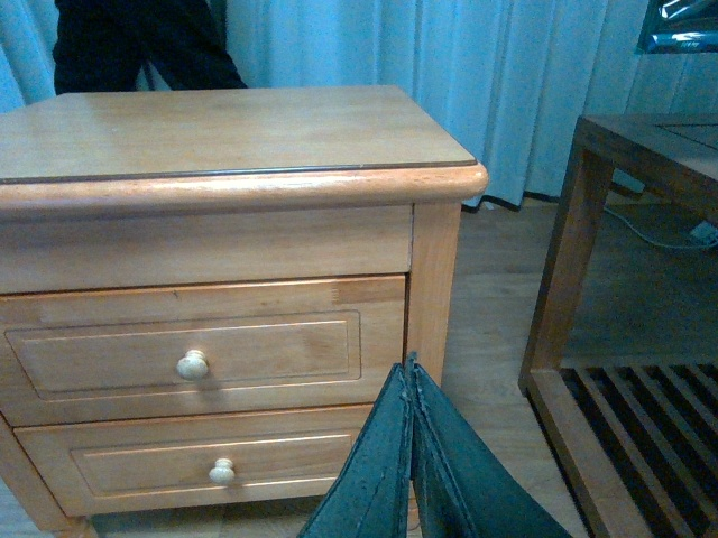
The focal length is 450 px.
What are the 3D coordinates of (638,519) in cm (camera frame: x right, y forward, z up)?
(32.8, 51.9, -28.8)

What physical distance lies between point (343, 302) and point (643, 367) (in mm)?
624

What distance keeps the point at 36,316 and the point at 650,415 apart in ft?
2.57

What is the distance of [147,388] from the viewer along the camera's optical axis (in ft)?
1.33

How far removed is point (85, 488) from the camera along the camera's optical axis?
1.549 ft

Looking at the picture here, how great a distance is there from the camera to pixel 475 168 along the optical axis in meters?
0.33

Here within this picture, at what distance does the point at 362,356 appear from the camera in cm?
40.5

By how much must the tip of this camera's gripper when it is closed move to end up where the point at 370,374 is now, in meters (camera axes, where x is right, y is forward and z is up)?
(0.002, 0.317, -0.072)

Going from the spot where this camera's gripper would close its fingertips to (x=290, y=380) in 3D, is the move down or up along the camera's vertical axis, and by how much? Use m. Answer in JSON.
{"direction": "down", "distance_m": 0.076}

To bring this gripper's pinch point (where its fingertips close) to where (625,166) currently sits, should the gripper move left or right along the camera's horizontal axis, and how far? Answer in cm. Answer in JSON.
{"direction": "right", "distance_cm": 28.0}

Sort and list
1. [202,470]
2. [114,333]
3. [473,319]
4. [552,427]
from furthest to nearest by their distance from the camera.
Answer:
1. [473,319]
2. [552,427]
3. [202,470]
4. [114,333]

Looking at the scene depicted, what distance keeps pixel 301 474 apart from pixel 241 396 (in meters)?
0.13

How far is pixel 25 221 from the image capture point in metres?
0.31

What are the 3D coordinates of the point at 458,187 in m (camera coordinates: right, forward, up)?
(0.071, 0.322, 0.063)

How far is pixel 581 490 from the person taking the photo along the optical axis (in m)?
0.57

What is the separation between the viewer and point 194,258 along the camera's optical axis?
33.9 centimetres

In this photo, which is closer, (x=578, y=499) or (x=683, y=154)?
(x=683, y=154)

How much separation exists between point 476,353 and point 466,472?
826 mm

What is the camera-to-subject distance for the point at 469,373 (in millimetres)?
815

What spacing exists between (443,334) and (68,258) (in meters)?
0.31

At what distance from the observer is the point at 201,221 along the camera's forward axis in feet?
1.06

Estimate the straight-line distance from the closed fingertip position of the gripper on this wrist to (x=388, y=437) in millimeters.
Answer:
25

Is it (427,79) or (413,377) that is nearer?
(413,377)

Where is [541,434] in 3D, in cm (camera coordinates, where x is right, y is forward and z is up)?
(28.5, 69.7, -25.1)

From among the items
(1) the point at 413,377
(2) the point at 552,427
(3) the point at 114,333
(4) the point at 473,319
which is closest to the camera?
(1) the point at 413,377

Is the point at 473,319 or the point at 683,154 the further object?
the point at 473,319

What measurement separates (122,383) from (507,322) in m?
0.75
